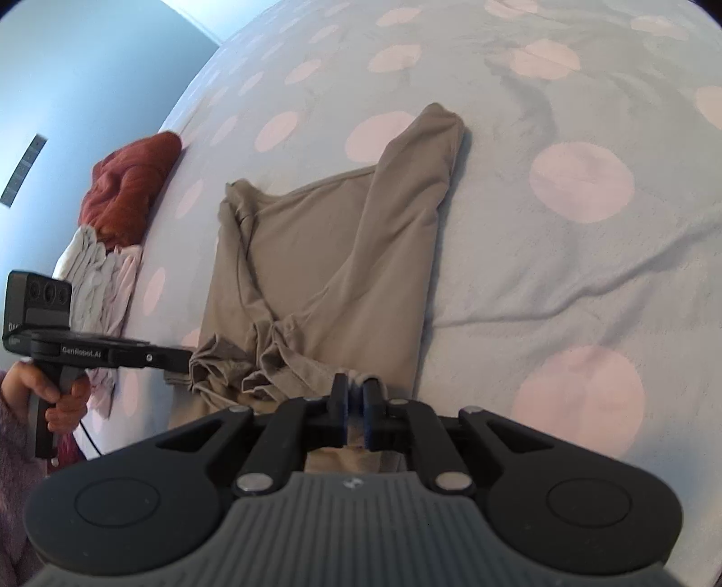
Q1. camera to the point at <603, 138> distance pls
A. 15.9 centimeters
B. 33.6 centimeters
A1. A. 15.9 centimeters

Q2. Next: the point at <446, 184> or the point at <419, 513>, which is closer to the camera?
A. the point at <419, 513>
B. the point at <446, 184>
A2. A. the point at <419, 513>

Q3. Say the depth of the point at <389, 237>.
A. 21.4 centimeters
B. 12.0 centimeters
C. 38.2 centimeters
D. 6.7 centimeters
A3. A. 21.4 centimeters

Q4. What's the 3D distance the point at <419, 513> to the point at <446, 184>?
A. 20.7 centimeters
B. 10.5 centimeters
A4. A. 20.7 centimeters

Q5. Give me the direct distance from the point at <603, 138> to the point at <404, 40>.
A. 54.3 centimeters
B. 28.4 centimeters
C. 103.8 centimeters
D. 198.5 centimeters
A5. B. 28.4 centimeters

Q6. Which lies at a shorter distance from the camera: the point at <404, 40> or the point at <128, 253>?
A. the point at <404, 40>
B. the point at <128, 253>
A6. A. the point at <404, 40>

